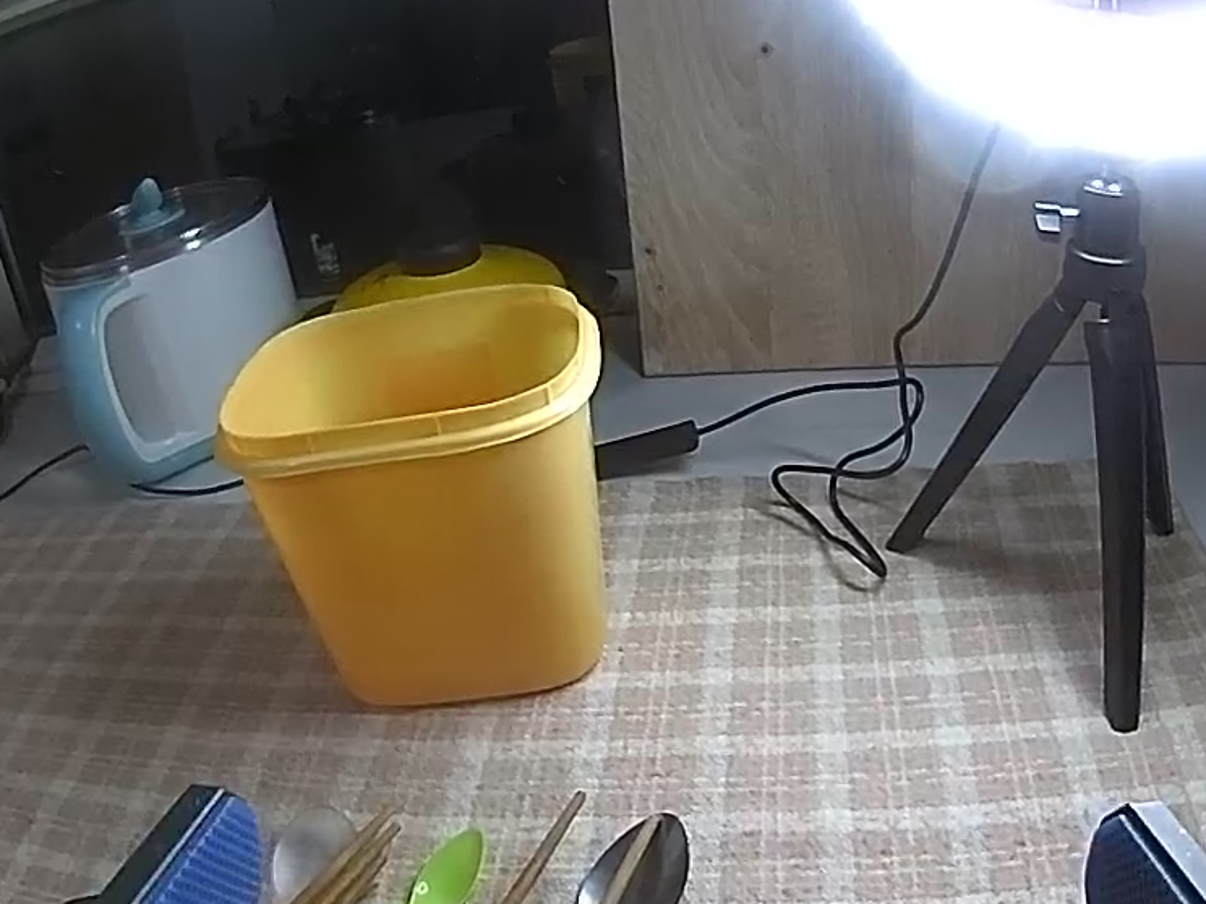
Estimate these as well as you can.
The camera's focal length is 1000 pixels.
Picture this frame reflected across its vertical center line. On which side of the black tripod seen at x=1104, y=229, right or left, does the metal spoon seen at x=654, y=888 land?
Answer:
right
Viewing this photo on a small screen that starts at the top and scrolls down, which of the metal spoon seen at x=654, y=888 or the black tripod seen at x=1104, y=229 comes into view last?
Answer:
the metal spoon
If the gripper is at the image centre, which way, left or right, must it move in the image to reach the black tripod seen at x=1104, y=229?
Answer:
right
